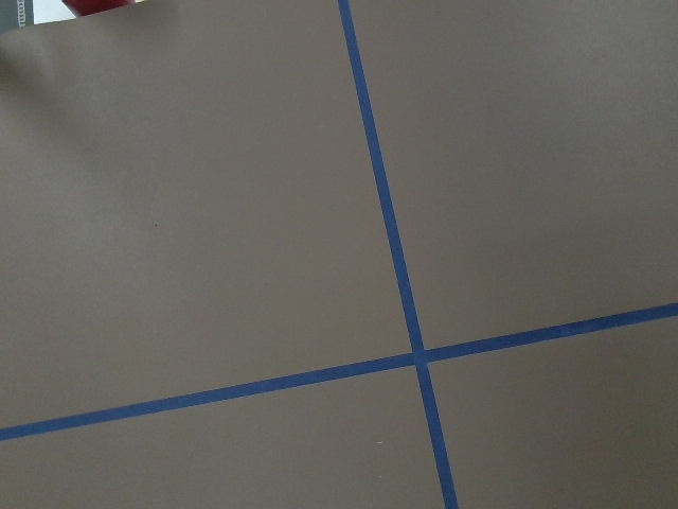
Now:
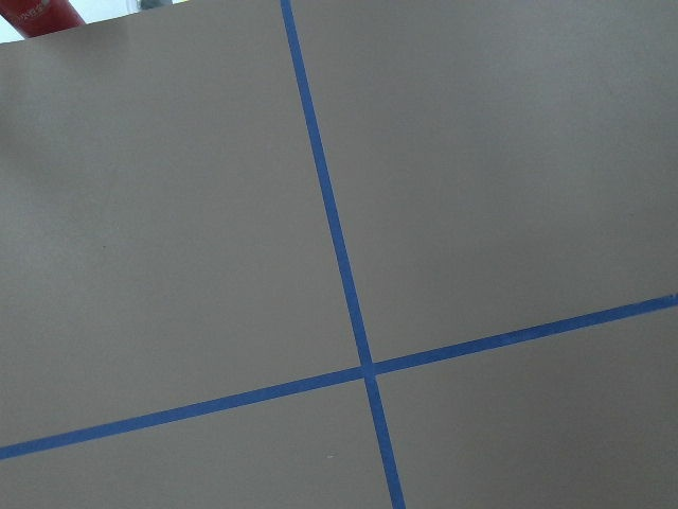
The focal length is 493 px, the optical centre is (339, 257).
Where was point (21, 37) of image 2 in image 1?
[74, 16]
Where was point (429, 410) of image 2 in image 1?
[482, 401]
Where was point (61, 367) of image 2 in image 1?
[113, 343]
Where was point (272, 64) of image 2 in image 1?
[325, 42]
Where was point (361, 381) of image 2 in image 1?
[413, 368]
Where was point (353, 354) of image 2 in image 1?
[404, 340]
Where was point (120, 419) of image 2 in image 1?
[169, 397]
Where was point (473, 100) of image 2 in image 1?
[534, 79]
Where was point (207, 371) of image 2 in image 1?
[255, 352]
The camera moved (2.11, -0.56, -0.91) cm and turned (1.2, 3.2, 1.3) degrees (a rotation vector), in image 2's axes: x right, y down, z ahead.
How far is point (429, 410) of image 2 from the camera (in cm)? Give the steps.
In image 1: (482, 401)
Lens distortion: small
Without the rotation = (482, 401) rotated by (-1.2, -3.2, -1.3) degrees = (457, 407)
Disparity in x = 457 − 429 = 28 px
Pixels from centre = 457 − 339 = 118 px
Depth = (focal length × move right − pixels from centre × move ahead) / disparity = (493 × 2.11 − 118 × (-0.91)) / 28 = (1040.23 − (-107.38)) / 28 = 1147.61 / 28 = 41.0 cm
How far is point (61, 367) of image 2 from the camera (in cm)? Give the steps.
In image 1: (113, 343)
Lens distortion: small
Without the rotation = (113, 343) rotated by (-1.2, -3.2, -1.3) degrees = (80, 362)
Disparity in x = 80 − 61 = 19 px
Pixels from centre = 80 − 339 = -259 px
Depth = (focal length × move right − pixels from centre × move ahead) / disparity = (493 × 2.11 − (-259) × (-0.91)) / 19 = (1040.23 − 235.69) / 19 = 804.54 / 19 = 42.3 cm
